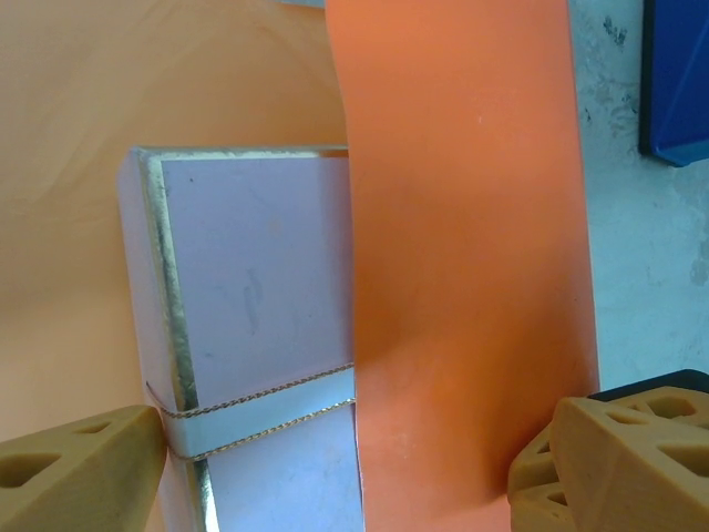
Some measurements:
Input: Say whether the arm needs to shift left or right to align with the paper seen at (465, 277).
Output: right
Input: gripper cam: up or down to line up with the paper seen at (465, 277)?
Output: up
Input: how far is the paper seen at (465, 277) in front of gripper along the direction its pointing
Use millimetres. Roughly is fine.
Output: 41
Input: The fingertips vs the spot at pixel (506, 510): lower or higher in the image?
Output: higher
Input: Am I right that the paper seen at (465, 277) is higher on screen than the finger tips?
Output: yes
